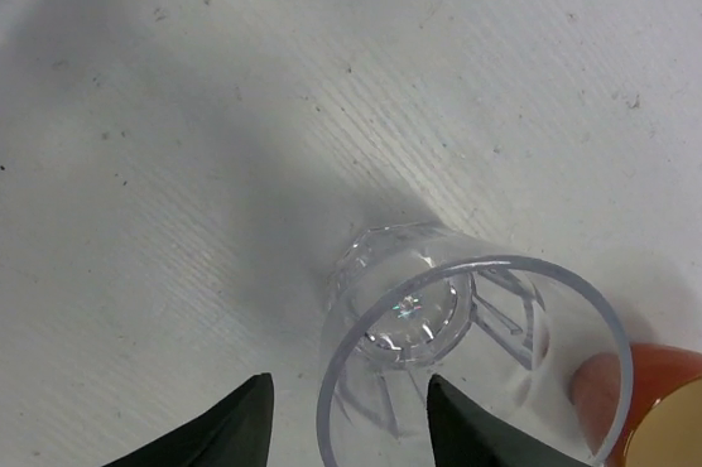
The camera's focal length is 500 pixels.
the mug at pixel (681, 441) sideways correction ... right: 129 mm
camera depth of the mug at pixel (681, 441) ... 188 mm
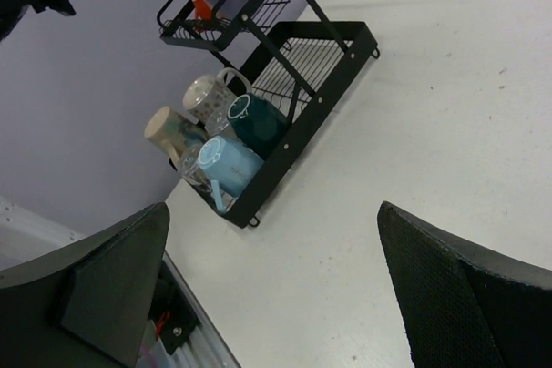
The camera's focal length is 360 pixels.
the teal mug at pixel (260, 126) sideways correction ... left: 21 mm
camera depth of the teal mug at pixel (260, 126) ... 557 mm
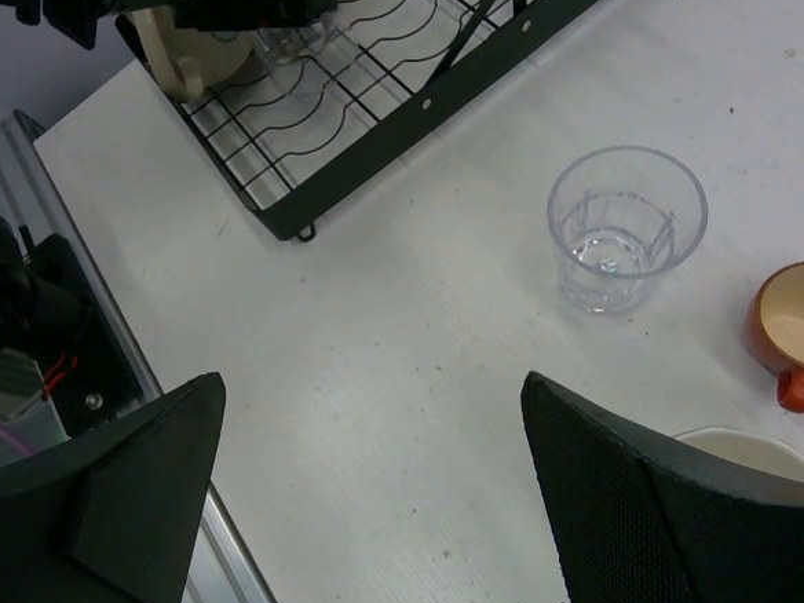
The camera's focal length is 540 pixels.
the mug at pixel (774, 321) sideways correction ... right: 238 mm
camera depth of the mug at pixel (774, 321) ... 317 mm
